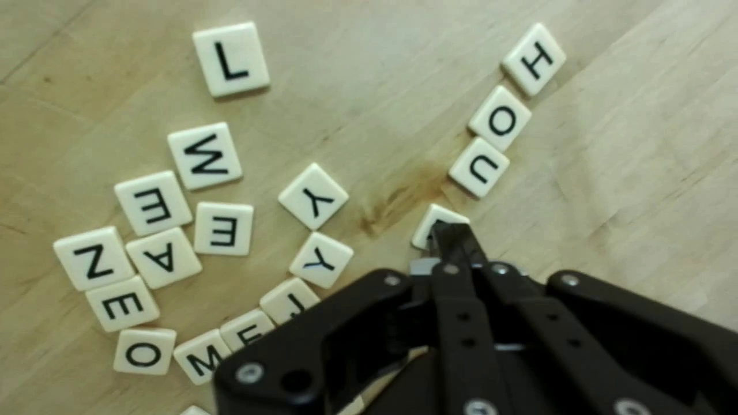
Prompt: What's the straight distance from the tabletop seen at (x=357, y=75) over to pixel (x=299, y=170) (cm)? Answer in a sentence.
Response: The vector from the tabletop seen at (x=357, y=75) to pixel (x=299, y=170) has a length of 3.9 centimetres.

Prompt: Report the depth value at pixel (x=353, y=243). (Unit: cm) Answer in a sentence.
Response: Looking through the camera, pixel (x=353, y=243) is about 16.7 centimetres away.

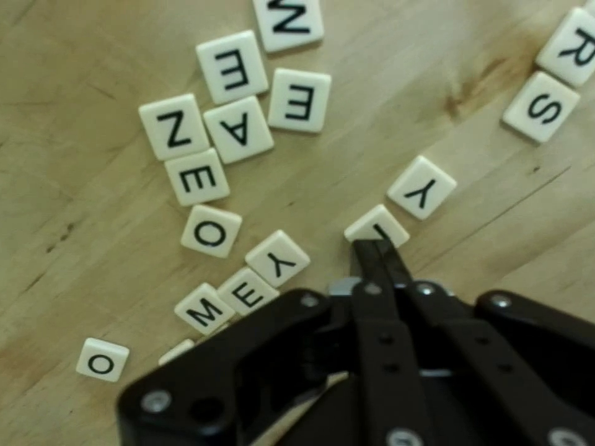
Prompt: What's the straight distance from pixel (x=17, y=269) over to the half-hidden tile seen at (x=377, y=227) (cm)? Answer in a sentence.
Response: The vector from pixel (x=17, y=269) to the half-hidden tile seen at (x=377, y=227) has a length of 14.1 centimetres.

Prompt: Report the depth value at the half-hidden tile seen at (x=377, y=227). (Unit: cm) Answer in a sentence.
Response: Looking through the camera, the half-hidden tile seen at (x=377, y=227) is about 17.4 centimetres away.

